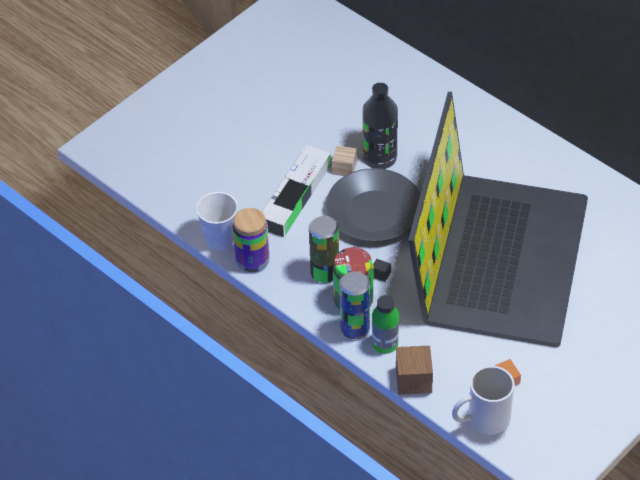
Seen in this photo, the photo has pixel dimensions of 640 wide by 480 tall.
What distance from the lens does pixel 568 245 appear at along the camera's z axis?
10.941 feet

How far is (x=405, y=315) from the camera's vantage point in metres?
3.255

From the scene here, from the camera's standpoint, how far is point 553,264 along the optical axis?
10.850 ft

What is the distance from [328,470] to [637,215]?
1064 millimetres

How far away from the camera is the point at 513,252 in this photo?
3.326 m

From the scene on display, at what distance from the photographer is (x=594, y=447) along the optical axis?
306.7cm

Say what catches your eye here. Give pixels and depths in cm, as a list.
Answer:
- can (354, 305): 314.3 cm
- jar (251, 240): 325.0 cm

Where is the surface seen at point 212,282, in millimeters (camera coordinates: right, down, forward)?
(-250, 99, 4244)

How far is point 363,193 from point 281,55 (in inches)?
16.17

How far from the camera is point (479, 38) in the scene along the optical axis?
351.9 centimetres

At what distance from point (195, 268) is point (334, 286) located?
109.1 centimetres

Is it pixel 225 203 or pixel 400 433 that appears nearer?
pixel 225 203

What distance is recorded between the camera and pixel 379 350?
3198 mm

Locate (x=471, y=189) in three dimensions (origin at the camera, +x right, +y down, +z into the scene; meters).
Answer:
(0.285, -0.095, 3.428)

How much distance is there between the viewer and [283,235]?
337.2 centimetres

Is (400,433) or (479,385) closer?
(479,385)

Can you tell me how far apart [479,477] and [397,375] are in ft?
2.710

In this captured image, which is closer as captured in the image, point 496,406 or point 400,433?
point 496,406
